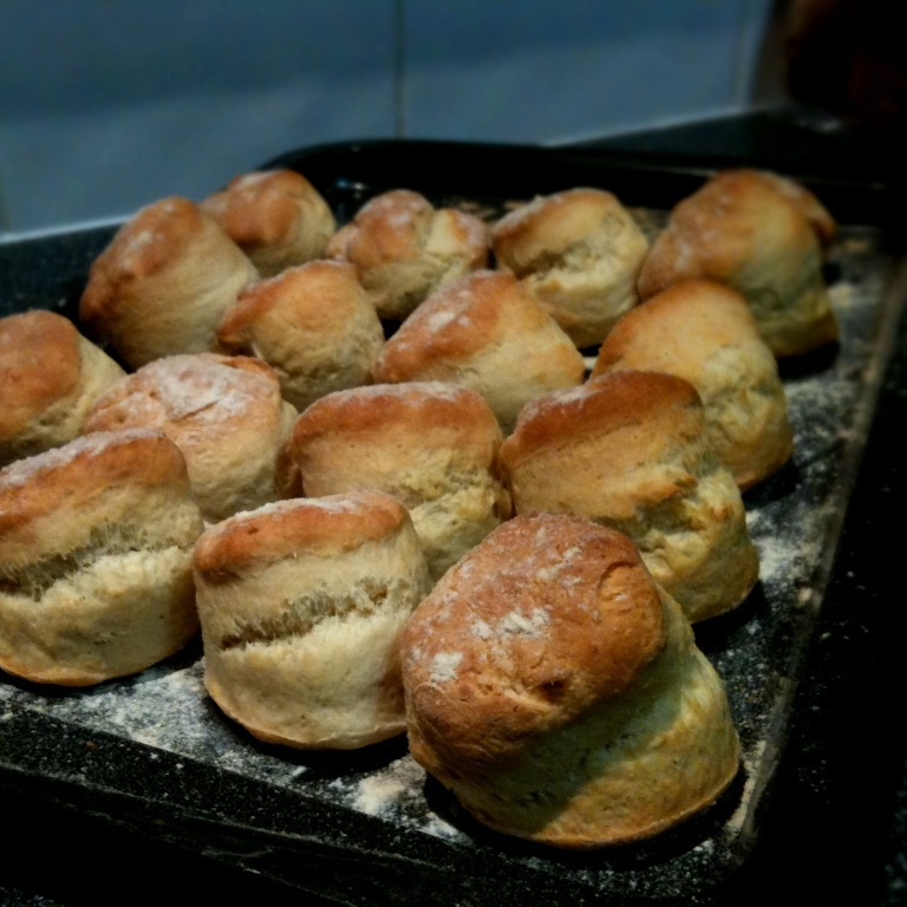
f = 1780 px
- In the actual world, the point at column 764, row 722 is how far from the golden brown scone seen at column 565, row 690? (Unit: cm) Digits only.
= 6.3
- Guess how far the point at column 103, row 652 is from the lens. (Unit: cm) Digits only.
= 38.8
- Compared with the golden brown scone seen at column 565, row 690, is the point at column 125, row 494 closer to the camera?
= no
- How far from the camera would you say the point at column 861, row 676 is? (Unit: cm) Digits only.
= 36.0
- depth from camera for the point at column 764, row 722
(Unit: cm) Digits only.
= 36.4
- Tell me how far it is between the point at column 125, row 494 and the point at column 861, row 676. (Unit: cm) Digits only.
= 15.8
